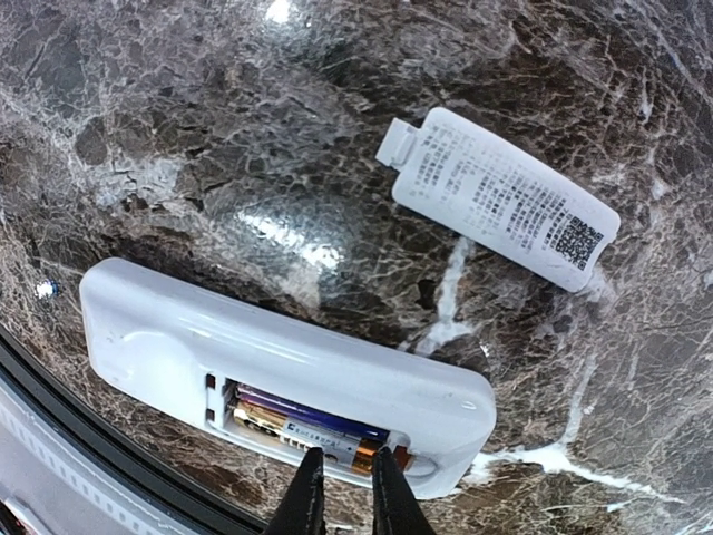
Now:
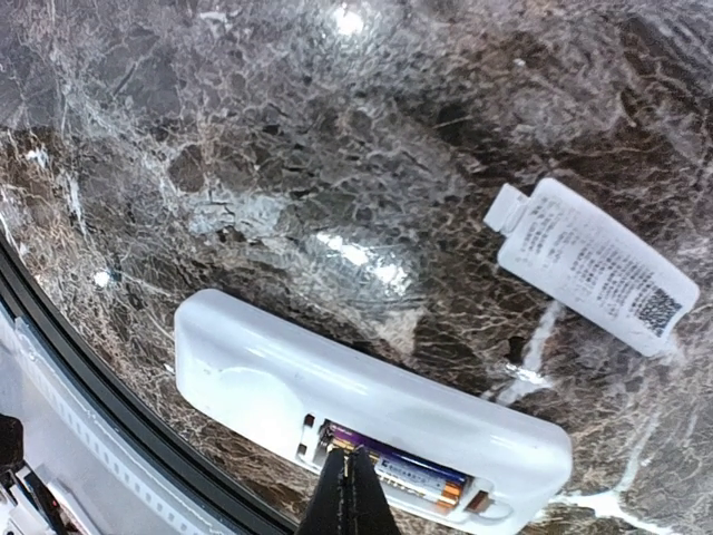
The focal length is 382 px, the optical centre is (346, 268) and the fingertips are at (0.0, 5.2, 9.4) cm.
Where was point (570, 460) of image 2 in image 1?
[494, 408]
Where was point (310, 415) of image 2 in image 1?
[210, 375]
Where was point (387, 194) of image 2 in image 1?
[277, 142]
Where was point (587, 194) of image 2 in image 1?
[483, 123]
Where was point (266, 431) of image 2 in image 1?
[175, 399]
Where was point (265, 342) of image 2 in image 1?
[161, 303]
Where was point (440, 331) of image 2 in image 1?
[344, 280]
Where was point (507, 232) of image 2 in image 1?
[398, 165]
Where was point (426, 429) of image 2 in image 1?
[329, 382]
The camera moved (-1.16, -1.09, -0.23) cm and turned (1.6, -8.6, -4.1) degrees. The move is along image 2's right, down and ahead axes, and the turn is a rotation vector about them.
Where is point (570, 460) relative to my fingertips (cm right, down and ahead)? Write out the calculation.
Same point in image 1: (494, 408)
Lens distortion: too large to triangulate
Estimated depth: about 8.2 cm
Right of the camera: about 6.1 cm
Down from the camera: about 5.2 cm
From the fingertips = (right, down, depth) - fingertips = (6.1, 5.2, 8.2) - (0.0, 5.2, 9.4) = (6.1, 0.0, -1.2) cm
Is that point where the fingertips would close? no
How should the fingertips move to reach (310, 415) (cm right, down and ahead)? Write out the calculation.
Same point in image 1: (210, 375)
Lens distortion: too large to triangulate
Estimated depth: about 10.2 cm
Right of the camera: about -1.0 cm
Down from the camera: about 4.1 cm
From the fingertips = (right, down, depth) - fingertips = (-1.0, 4.1, 10.2) - (0.0, 5.2, 9.4) = (-1.0, -1.1, 0.8) cm
Is that point where the fingertips would close? maybe
